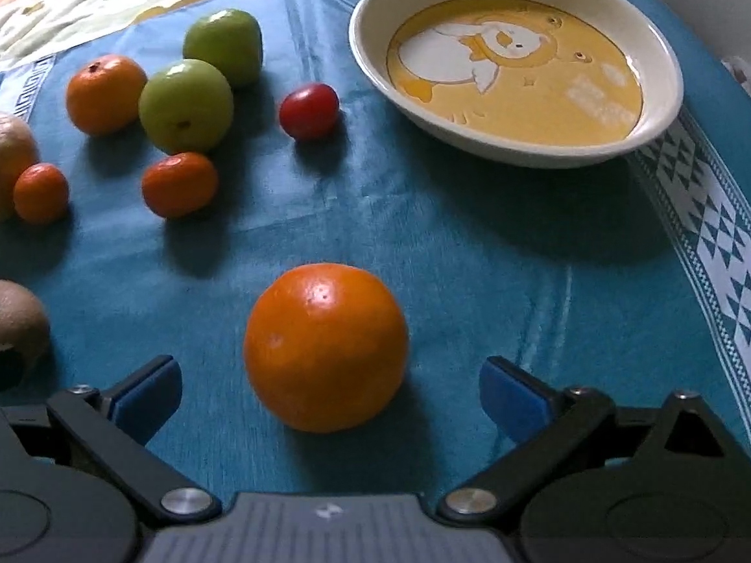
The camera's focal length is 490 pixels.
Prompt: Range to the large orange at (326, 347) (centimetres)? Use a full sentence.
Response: Along the camera's viewing axis, the large orange at (326, 347) is 14.8 centimetres out.

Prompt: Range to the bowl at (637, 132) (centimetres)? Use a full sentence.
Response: Along the camera's viewing axis, the bowl at (637, 132) is 20.6 centimetres out.

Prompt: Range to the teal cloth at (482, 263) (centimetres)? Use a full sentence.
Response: Along the camera's viewing axis, the teal cloth at (482, 263) is 20.7 centimetres out.

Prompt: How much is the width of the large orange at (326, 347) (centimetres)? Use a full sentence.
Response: The real width of the large orange at (326, 347) is roughly 5.6 centimetres.

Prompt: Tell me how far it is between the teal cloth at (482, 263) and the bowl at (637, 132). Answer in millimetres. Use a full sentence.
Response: The segment joining the teal cloth at (482, 263) and the bowl at (637, 132) has a length of 112 millimetres.

